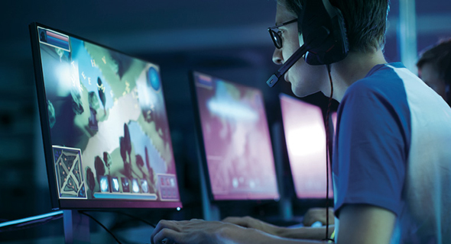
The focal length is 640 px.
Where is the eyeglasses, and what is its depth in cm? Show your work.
Position in the image: (277, 33)
Opposite edges: (273, 41), (295, 18)
Span in pixels = √((295 - 273)² + (41 - 18)²) = 32 px
Physical span ≈ 6.5 cm
Depth = focal length × physical span / span in pixels = 640 × 6.5 / 32 = 130.0 cm
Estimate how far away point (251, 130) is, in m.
1.918
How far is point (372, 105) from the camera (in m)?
1.000
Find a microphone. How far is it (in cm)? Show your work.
Position in the image: (287, 65)
Opposite edges: (267, 85), (306, 46)
Span in pixels = √((306 - 267)² + (85 - 46)²) = 55 px
Physical span ≈ 10.5 cm
Depth = focal length × physical span / span in pixels = 640 × 10.5 / 55 = 122.2 cm
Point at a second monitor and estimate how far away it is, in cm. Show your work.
Position in the image: (234, 140)
Opposite edges: (212, 76), (252, 198)
Span in pixels = √((252 - 212)² + (198 - 76)²) = 128 px
Physical span ≈ 36.3 cm
Depth = focal length × physical span / span in pixels = 640 × 36.3 / 128 = 181.5 cm
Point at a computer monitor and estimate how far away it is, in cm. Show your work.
Position in the image: (102, 125)
Opposite edges: (54, 29), (141, 207)
Span in pixels = √((141 - 54)² + (207 - 29)²) = 198 px
Physical span ≈ 40.8 cm
Depth = focal length × physical span / span in pixels = 640 × 40.8 / 198 = 131.9 cm
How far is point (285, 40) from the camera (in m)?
1.290
